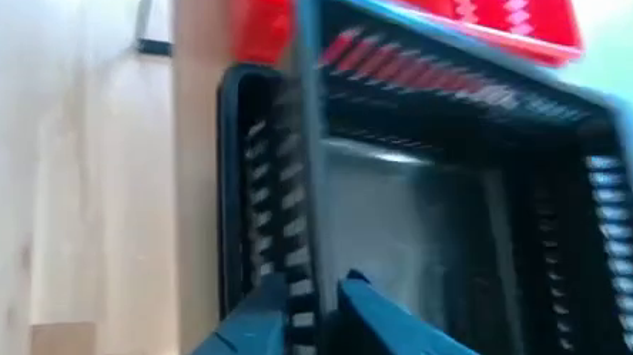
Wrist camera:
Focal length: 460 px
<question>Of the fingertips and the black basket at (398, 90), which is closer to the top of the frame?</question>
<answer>The black basket at (398, 90) is closer to the top edge than the fingertips.</answer>
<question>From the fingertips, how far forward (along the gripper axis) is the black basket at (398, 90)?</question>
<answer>Projected onto the approach axis, the distance from the fingertips to the black basket at (398, 90) comes to 53mm.</answer>
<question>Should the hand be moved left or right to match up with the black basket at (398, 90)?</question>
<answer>To reach the black basket at (398, 90), the hand has to go right.</answer>
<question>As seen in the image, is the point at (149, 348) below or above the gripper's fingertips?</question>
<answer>The point at (149, 348) appears below the gripper's fingertips in the image.</answer>
